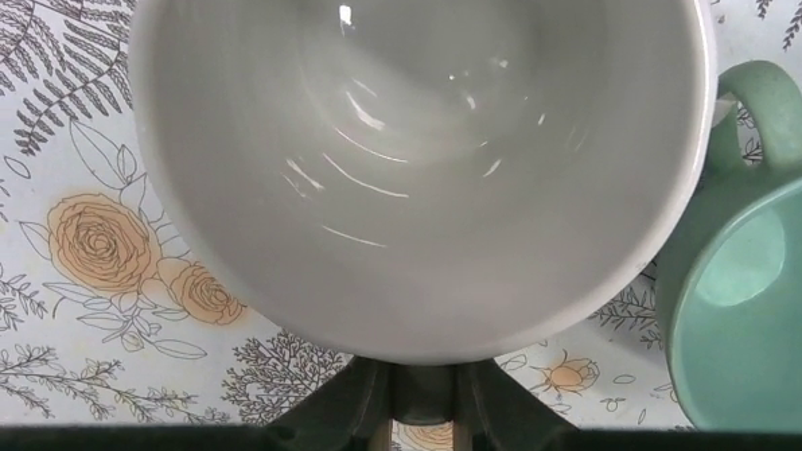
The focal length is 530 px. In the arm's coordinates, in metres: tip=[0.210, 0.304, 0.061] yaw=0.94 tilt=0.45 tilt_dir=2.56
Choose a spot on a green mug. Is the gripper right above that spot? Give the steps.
Green mug: at (758, 300)
Going straight down, the gripper lands at: (426, 335)
Offset right in the image: about 0.118 m
Offset up in the image: about -0.010 m, after correcting for the viewing angle (in raw pixels, the point is above the landing spot)
Image right, in the arm's axes = (cos(yaw), sin(yaw)) = (cos(0.94), sin(0.94)) = (0.590, 0.808)
Image up, in the arm's axes = (-sin(yaw), cos(yaw)) = (-0.808, 0.590)
Move = offset right * image right + offset up * image up = 0.118 * (0.590, 0.808) + (-0.010) * (-0.808, 0.590) = (0.078, 0.089) m
New position = tip + move = (0.210, 0.304) + (0.078, 0.089) = (0.288, 0.393) m
Length of the move = sqrt(0.078^2 + 0.089^2) = 0.118 m
Lined up (within 0.02 m)? 0.118 >= 0.02, so no
